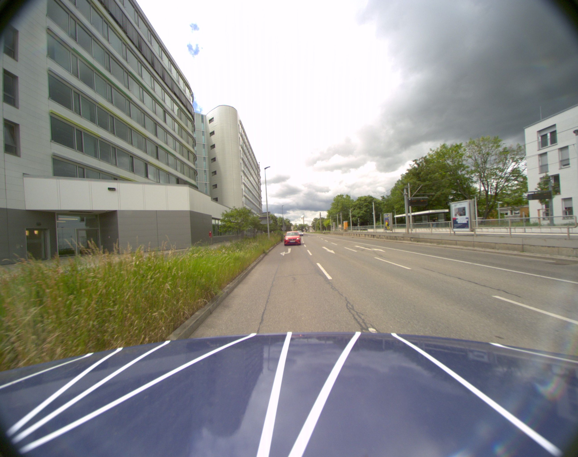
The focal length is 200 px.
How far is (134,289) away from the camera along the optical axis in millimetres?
2831

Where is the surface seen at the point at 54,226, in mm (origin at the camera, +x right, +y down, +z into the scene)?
(-17885, -350, 15418)

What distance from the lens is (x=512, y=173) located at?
126ft

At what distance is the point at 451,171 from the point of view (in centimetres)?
4249

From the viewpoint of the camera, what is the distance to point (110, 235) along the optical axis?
16939 millimetres

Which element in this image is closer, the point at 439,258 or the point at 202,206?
the point at 439,258

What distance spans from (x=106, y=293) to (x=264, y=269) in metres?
6.31

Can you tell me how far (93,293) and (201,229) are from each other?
1989 cm

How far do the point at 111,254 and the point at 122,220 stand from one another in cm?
311

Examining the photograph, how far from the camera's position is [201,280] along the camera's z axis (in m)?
4.24

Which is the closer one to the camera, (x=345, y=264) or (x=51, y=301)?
(x=51, y=301)

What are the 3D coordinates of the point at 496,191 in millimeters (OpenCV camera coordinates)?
(38491, -7357, 37815)

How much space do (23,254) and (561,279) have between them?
88.2ft

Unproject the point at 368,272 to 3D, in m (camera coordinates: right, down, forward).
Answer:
(3.10, 1.63, 8.03)

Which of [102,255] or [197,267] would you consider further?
[102,255]

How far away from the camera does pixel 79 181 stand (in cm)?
1513

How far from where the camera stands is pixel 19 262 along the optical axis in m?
13.3

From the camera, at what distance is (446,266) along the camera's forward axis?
861 centimetres

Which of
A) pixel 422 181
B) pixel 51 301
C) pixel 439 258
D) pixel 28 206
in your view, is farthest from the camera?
pixel 422 181

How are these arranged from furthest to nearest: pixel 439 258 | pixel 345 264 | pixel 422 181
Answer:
pixel 422 181, pixel 439 258, pixel 345 264

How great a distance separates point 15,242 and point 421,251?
88.0ft

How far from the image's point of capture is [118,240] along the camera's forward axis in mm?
16206

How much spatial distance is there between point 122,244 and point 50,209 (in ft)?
15.8
